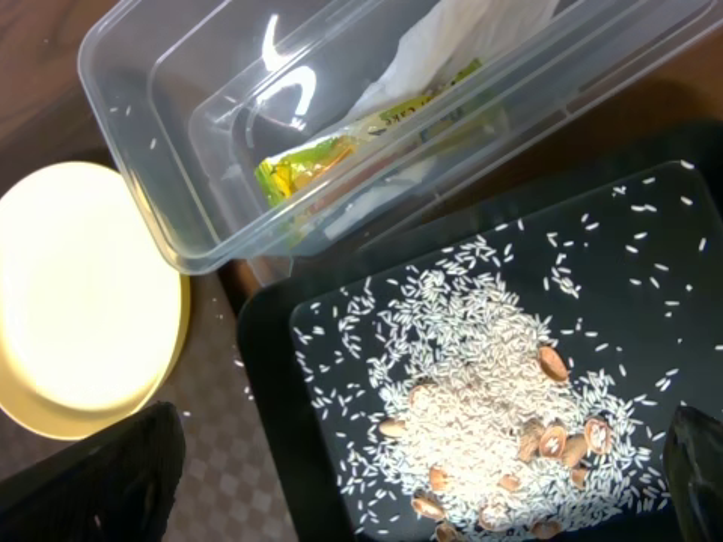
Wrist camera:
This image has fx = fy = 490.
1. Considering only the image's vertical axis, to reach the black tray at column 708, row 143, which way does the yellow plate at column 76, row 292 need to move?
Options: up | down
up
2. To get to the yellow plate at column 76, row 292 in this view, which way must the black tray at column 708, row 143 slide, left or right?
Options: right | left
left
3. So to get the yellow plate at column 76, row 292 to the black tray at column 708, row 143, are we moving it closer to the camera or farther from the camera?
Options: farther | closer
closer
